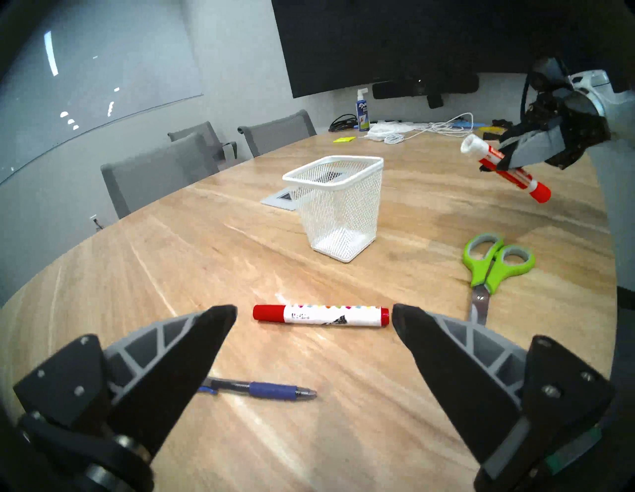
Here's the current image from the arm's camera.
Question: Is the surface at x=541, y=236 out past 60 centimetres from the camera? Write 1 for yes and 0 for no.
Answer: 0

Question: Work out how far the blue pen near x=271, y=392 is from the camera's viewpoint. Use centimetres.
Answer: That's 17.7 centimetres.

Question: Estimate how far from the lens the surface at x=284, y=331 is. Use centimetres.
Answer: It's about 23.7 centimetres away.

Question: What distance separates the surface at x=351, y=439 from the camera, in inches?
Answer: That's 5.8 inches.

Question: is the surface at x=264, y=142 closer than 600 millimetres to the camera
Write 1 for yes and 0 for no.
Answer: 0

